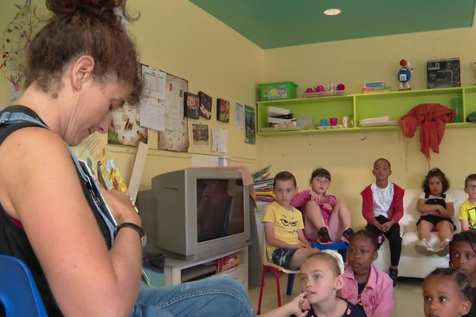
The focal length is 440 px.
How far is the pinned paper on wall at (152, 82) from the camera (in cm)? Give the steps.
Opposite edges: (142, 65), (164, 99)
Actual size ≈ 28.9 cm
Size in pixels = √((164 - 142)² + (99 - 65)²) = 40 px
Depth = focal length × actual size / size in pixels = 440 × 28.9 / 40 = 317.9 cm
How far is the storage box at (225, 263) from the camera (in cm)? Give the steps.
Opposite edges: (214, 265), (239, 257)
Actual size ≈ 18.8 cm
Size in pixels = √((239 - 214)² + (265 - 257)²) = 26 px
Depth = focal length × actual size / size in pixels = 440 × 18.8 / 26 = 318.2 cm
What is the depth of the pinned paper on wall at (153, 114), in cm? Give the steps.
Opposite edges: (152, 98), (152, 129)
Actual size ≈ 22.2 cm
Size in pixels = 129 - 98 = 31 px
Depth = focal length × actual size / size in pixels = 440 × 22.2 / 31 = 315.1 cm
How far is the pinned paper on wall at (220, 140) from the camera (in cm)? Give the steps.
Opposite edges: (219, 128), (219, 152)
Actual size ≈ 22.0 cm
Size in pixels = 152 - 128 = 24 px
Depth = focal length × actual size / size in pixels = 440 × 22.0 / 24 = 403.3 cm
